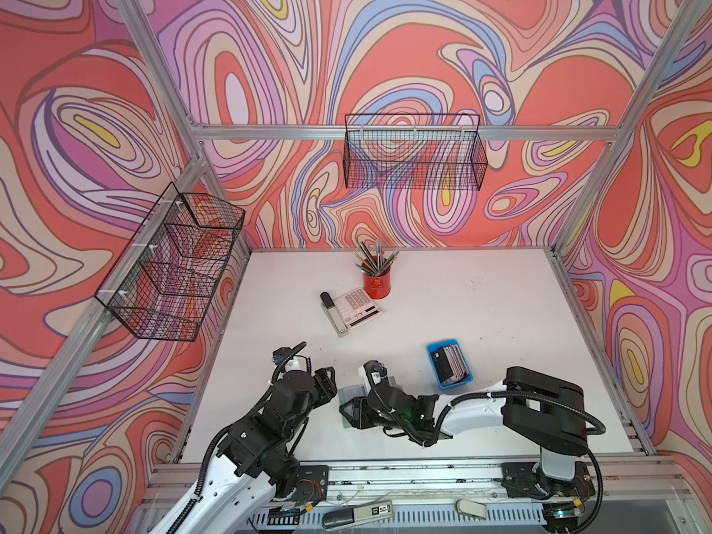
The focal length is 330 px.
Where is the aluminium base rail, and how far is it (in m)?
(333, 481), 0.758 m
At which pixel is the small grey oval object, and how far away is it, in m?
(466, 507), 0.691 m
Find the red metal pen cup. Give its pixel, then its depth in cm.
(378, 288), 104.6 cm
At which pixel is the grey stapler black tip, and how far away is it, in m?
(327, 303), 1.021 m
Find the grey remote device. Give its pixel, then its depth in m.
(354, 515), 0.666 m
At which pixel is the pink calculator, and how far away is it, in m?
(355, 308), 1.037 m
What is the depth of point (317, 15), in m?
0.753
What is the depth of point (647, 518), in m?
0.715
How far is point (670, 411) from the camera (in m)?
0.778
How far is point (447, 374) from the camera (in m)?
0.887
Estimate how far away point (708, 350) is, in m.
0.682
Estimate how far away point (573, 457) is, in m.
0.486
